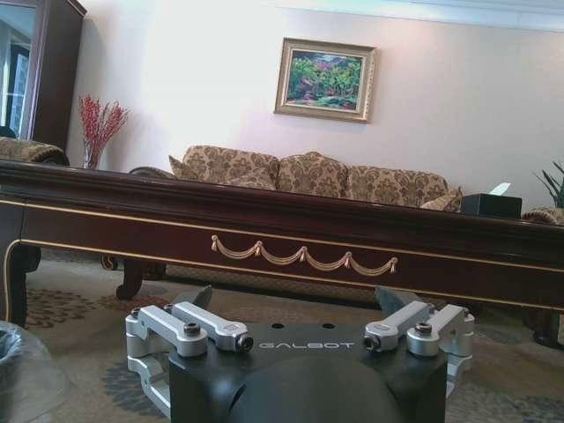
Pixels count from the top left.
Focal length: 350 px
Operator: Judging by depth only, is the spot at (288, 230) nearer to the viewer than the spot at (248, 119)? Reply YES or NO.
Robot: YES
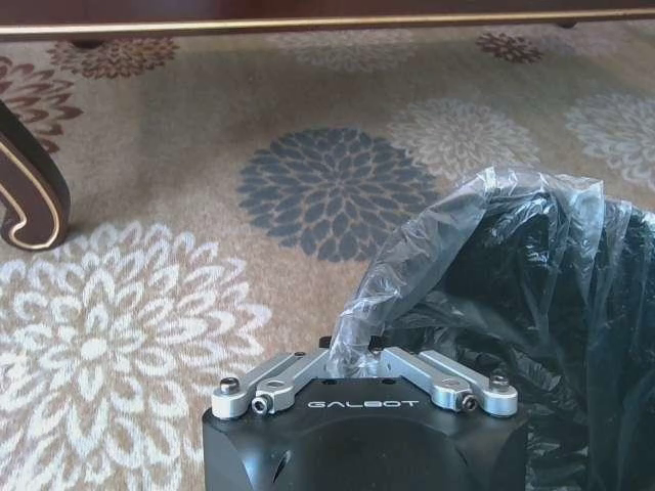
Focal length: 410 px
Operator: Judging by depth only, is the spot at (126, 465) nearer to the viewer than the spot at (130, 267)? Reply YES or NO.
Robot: YES
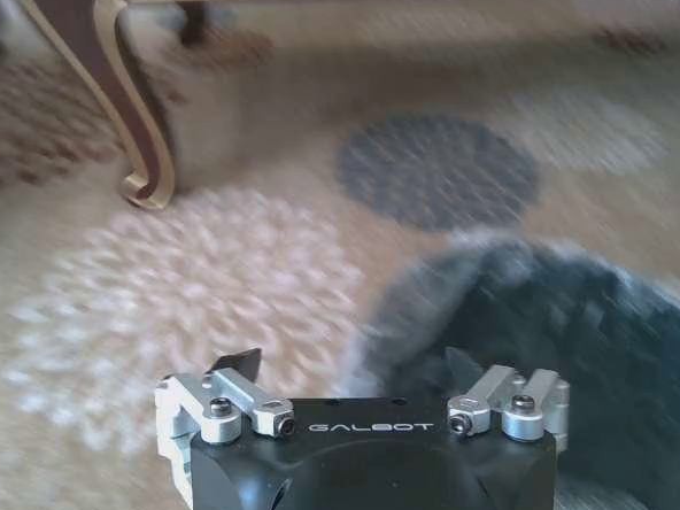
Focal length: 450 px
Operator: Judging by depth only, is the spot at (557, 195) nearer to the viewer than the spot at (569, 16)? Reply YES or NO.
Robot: YES
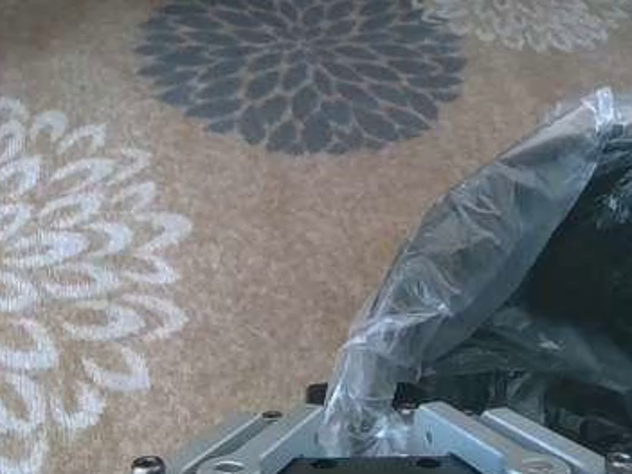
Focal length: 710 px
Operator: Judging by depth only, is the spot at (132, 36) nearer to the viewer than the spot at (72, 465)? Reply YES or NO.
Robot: NO
